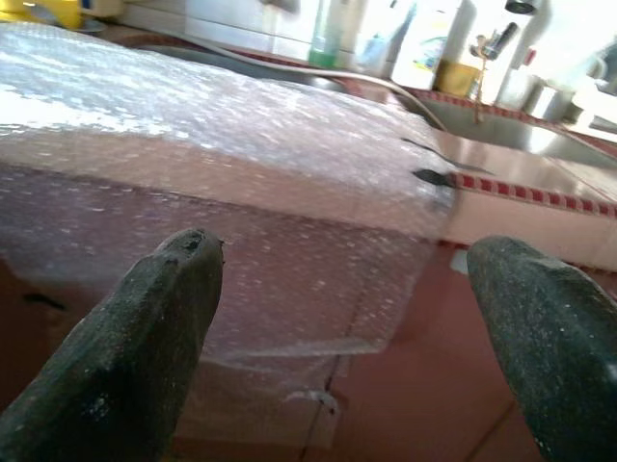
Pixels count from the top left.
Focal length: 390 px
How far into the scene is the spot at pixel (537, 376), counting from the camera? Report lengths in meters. about 0.074 meters
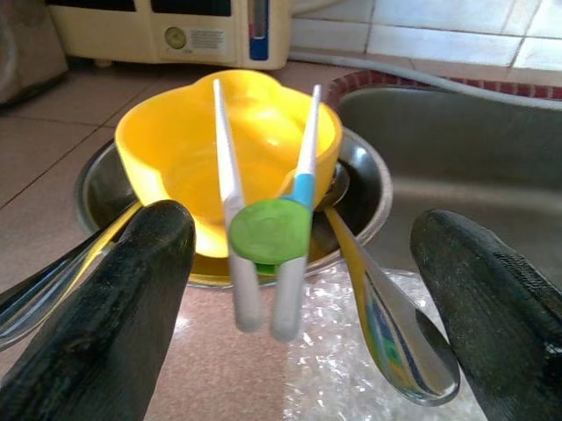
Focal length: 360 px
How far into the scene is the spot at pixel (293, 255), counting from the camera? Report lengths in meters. about 0.099 meters
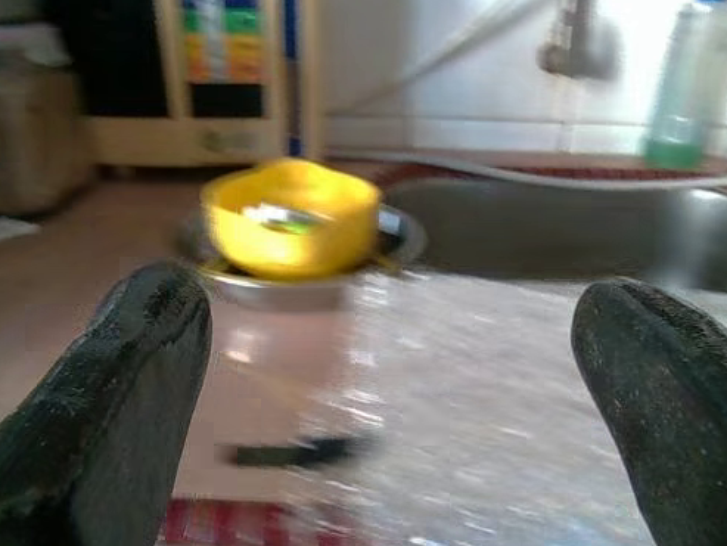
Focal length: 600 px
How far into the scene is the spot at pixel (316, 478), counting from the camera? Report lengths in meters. about 0.241 meters
